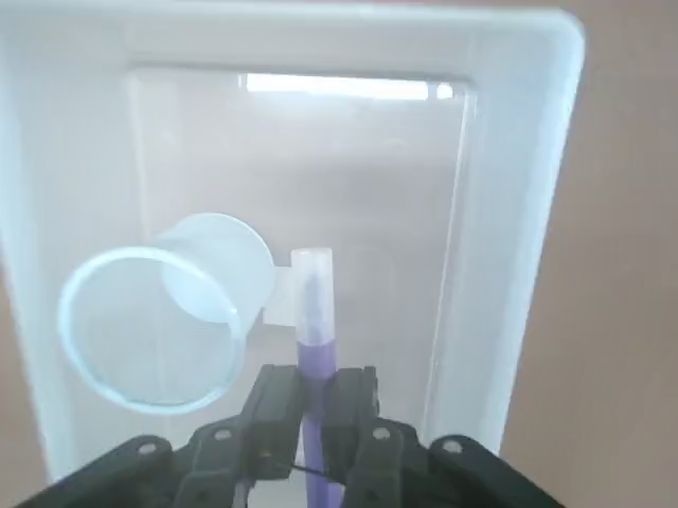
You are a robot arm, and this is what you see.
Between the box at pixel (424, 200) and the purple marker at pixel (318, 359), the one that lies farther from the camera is the box.
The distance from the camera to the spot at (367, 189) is 27.3 cm.
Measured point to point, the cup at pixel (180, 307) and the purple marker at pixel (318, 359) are 20.0 cm apart.
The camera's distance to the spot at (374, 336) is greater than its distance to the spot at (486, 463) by 21.4 cm.
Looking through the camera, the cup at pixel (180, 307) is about 30.2 cm away.
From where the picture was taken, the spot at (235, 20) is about 24.7 cm away.
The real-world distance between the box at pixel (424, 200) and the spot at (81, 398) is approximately 24.1 cm.
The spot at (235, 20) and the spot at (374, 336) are 22.9 cm apart.
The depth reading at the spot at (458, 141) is 26.2 cm.
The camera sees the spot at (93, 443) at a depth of 25.0 cm.
